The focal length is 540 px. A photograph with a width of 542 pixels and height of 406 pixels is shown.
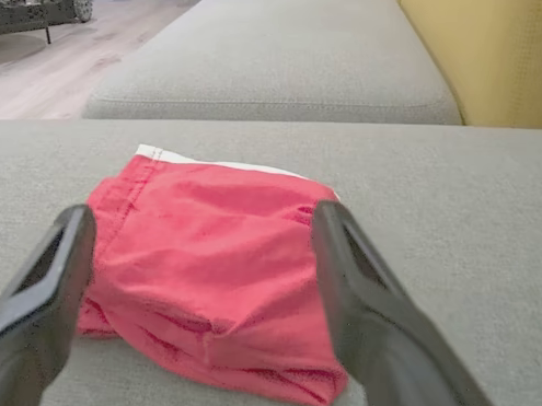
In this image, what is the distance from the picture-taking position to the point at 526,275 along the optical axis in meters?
0.35

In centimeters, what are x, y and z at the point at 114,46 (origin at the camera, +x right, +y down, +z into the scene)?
(-76.4, -76.3, 254.4)

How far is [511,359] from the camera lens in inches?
11.82

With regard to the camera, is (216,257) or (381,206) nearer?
(216,257)

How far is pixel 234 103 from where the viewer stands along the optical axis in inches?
30.52

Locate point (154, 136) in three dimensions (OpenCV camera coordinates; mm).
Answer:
(-115, -65, 533)

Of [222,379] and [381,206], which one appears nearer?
[222,379]

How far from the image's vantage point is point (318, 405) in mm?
269

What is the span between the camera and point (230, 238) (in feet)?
1.01

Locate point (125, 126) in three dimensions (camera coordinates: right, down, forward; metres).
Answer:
(-0.153, -0.079, 0.558)

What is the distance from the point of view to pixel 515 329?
316 mm

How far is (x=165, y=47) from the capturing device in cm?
94.9

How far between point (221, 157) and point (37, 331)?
403 millimetres

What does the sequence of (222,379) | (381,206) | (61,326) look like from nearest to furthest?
(61,326) → (222,379) → (381,206)

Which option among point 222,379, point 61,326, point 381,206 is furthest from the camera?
point 381,206

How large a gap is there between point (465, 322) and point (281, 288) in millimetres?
104

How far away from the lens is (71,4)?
9.894 ft

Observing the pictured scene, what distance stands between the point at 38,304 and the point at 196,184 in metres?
0.26

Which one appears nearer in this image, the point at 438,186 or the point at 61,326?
the point at 61,326

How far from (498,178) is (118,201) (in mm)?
296

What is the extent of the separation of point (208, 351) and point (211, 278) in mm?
40

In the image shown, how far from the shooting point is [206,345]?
263 millimetres

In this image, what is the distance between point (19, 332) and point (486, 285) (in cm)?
30.9
